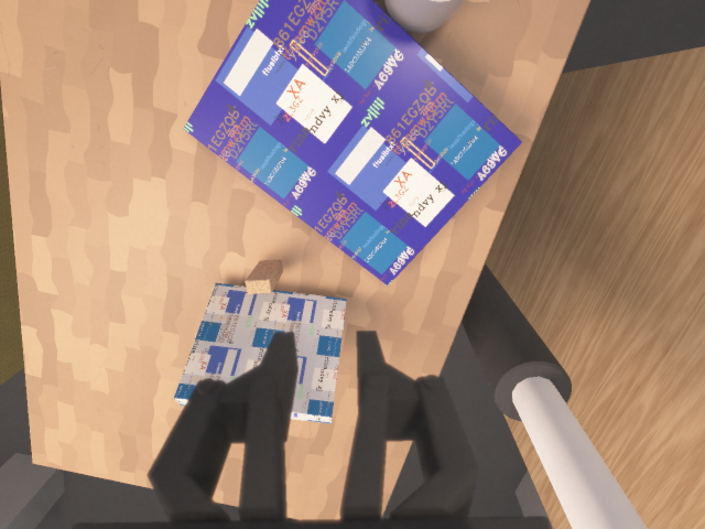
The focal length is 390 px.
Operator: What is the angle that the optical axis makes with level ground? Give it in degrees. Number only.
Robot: 68
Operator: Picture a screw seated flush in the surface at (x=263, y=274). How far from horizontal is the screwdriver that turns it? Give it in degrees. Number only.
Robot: 1
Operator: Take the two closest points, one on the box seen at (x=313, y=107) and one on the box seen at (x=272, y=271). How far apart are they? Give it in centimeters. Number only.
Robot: 6.1
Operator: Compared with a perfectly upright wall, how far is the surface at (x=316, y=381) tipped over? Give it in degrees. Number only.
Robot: 33
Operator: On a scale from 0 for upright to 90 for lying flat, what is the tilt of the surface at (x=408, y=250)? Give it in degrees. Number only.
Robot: 90
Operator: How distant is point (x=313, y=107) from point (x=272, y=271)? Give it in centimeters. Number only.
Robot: 16.5
